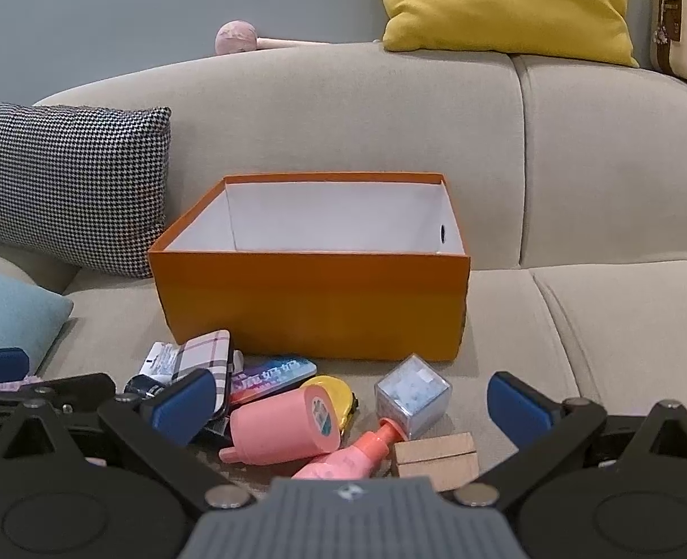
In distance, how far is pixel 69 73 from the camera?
688 mm

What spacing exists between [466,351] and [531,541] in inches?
15.18

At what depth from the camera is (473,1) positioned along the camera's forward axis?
1.547 feet

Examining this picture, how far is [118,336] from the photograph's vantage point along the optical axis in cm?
45.3

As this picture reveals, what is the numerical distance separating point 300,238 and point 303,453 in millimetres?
329

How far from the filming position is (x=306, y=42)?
0.640 m

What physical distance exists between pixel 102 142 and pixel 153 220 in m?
0.127

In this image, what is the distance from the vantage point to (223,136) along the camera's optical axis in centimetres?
54.9

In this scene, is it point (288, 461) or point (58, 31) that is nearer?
point (288, 461)

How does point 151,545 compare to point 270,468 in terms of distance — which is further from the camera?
point 270,468

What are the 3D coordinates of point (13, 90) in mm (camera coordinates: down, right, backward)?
(-437, -784, -704)

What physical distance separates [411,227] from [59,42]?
825 mm

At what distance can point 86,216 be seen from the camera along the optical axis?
0.492 m

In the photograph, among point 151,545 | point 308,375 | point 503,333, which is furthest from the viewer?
point 503,333

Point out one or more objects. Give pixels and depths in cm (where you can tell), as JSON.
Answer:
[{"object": "pink bottle", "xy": [355, 455], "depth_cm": 30.6}, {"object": "plaid case", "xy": [205, 359]}, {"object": "wooden block", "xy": [437, 458], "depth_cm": 27.9}, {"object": "empty orange box", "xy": [313, 311], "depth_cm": 38.0}, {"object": "clear cube", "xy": [412, 396]}, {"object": "pink mallet", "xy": [242, 39], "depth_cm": 61.7}]

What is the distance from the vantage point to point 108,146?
45.7cm

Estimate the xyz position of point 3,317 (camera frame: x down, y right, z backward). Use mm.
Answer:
(45, -387, -369)

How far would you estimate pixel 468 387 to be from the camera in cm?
37.9
